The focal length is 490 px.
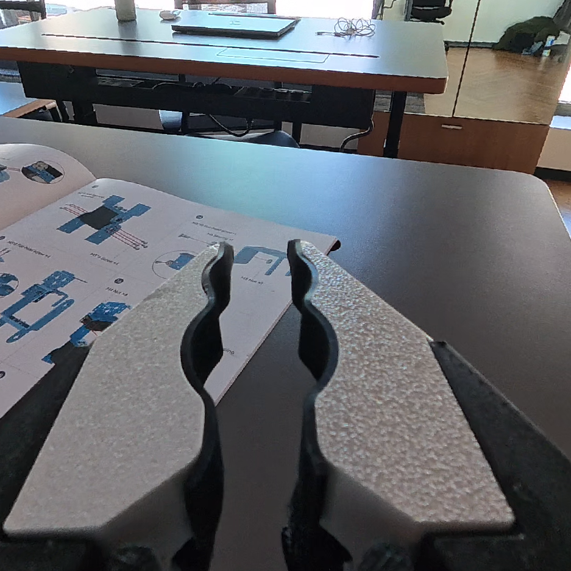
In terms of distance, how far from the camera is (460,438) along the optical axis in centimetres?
7.6

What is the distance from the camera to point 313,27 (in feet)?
4.922

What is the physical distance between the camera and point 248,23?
1.441m

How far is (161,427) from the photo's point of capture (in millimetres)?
77

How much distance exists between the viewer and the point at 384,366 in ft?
0.295

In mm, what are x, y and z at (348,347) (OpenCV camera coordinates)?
(12, 12, 94)

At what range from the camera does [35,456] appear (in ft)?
0.234

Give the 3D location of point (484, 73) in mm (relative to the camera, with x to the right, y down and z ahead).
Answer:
(982, -1066, 2500)

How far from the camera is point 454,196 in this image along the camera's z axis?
0.397 m

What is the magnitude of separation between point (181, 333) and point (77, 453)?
3.1 cm

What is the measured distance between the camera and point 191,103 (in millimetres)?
1248

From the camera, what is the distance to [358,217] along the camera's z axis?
14.26 inches

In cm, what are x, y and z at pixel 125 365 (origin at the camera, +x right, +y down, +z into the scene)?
(-3.0, 1.4, 8.8)

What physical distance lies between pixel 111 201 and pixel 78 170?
0.189 ft
